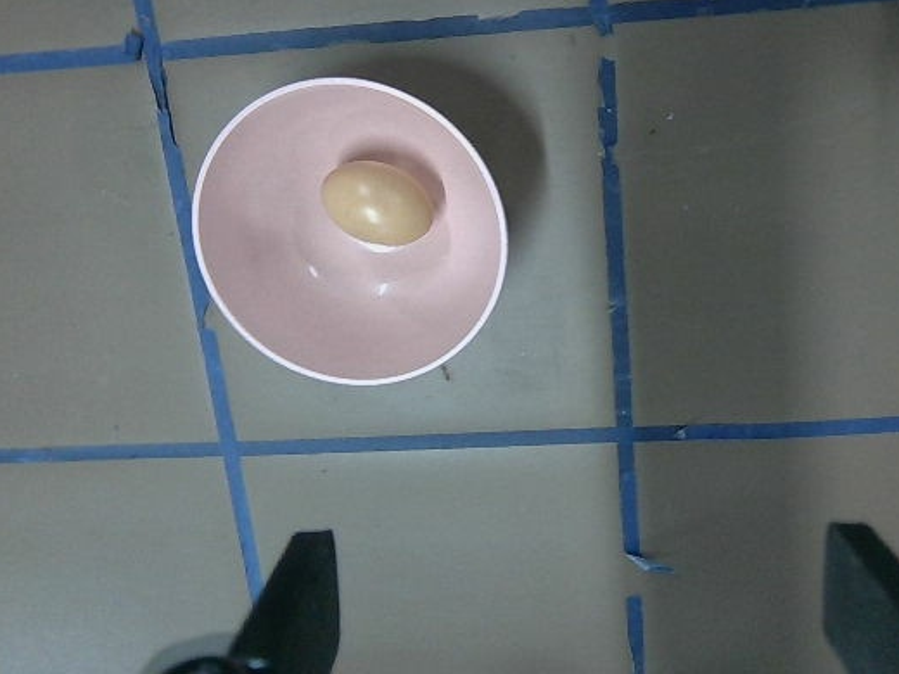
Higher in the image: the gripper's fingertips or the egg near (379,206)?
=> the egg near (379,206)
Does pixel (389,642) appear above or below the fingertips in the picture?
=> below
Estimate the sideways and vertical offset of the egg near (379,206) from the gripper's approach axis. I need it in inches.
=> 3.1 inches left; 2.3 inches up
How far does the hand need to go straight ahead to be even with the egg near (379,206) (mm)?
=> approximately 247 millimetres
